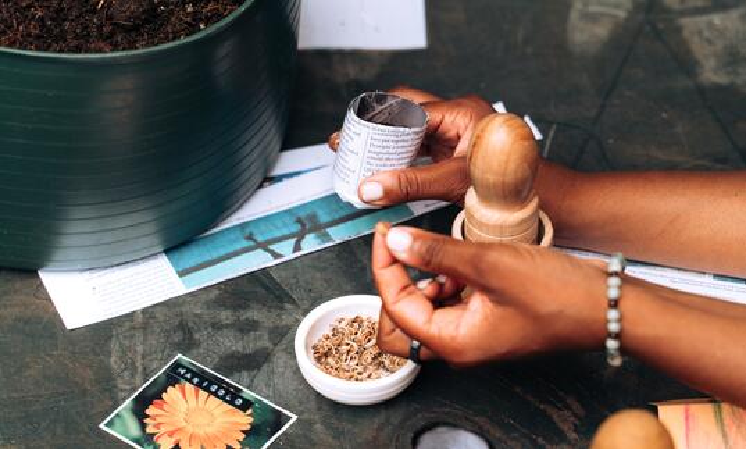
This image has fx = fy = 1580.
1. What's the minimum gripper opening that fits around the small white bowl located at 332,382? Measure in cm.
7 cm
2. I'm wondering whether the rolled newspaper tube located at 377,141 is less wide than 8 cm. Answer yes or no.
yes
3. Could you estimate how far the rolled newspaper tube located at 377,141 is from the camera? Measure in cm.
103 cm
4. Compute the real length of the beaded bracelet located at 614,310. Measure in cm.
7 cm
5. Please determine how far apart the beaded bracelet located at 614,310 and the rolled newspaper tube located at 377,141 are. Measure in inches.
8 in
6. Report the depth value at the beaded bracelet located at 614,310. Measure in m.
0.91 m
